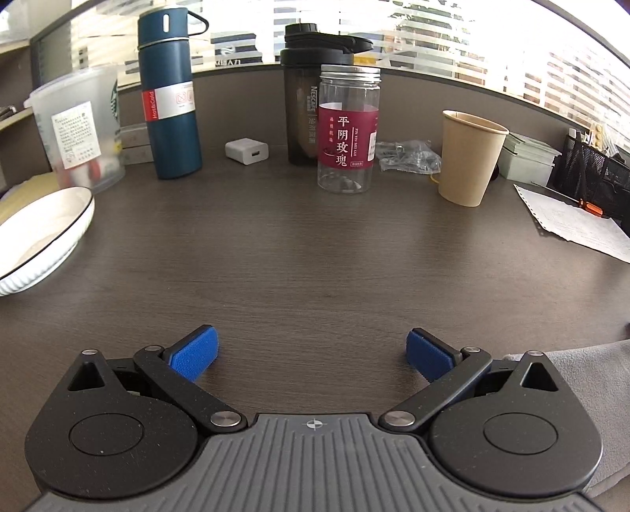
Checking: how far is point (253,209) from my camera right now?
Somewhere near 27.2 centimeters.

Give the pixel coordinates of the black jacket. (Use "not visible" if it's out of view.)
not visible

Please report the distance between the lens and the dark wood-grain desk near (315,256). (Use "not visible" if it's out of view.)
That's 21.6 centimeters.

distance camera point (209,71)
36.0 centimeters or so.

